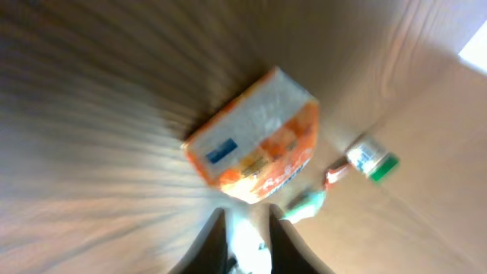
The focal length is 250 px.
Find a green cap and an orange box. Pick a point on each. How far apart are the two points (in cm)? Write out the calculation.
Green cap: pixel (391, 160), depth ≈ 47.7 cm
Orange box: pixel (249, 149), depth ≈ 9.5 cm
Gap across the image ≈ 29.3 cm
Depth gap = 47.7 - 9.5 = 38.2 cm
Distance = √(gap across the image² + depth gap²) = √(29.3² + 38.2²) = 48.1 cm
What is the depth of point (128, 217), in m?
0.12
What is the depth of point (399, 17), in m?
0.17
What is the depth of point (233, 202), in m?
0.22
